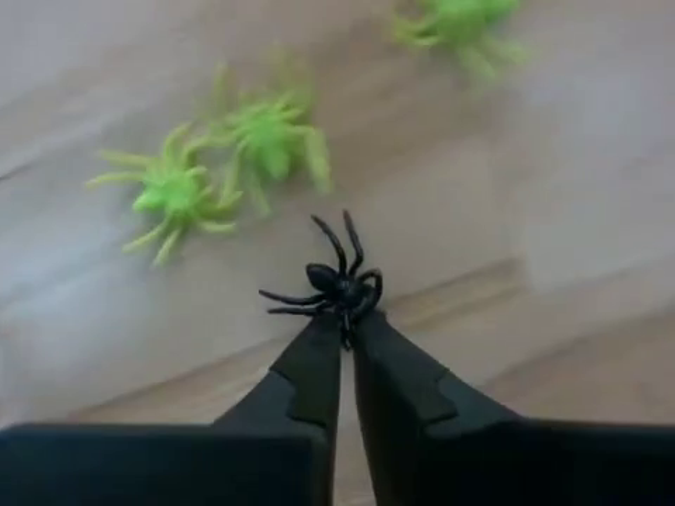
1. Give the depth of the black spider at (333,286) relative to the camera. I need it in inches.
around 4.1 in
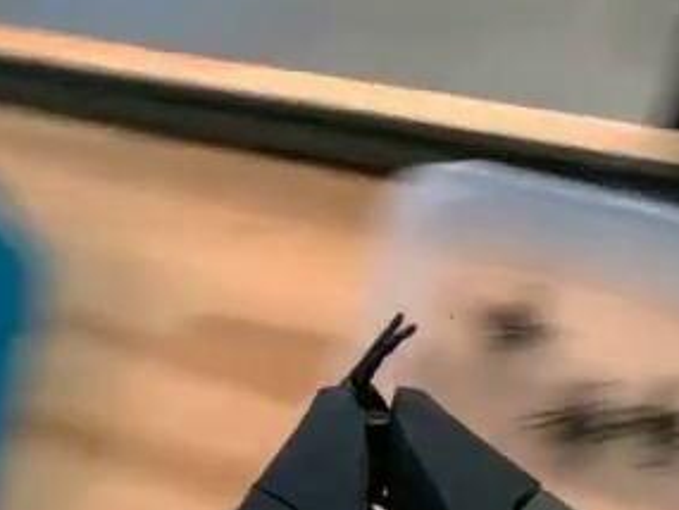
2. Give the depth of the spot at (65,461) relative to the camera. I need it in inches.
around 11.8 in
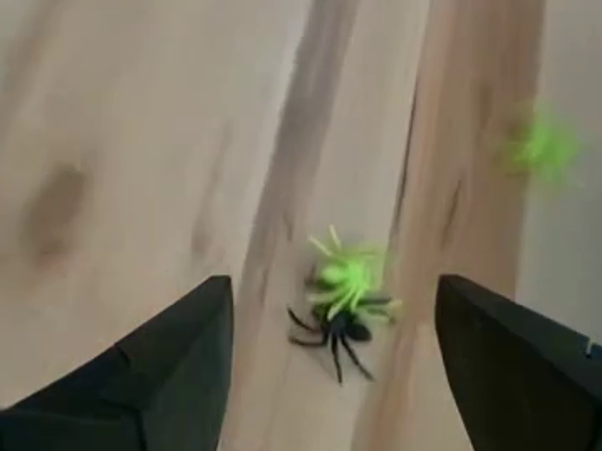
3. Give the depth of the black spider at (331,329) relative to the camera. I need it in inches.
around 6.8 in
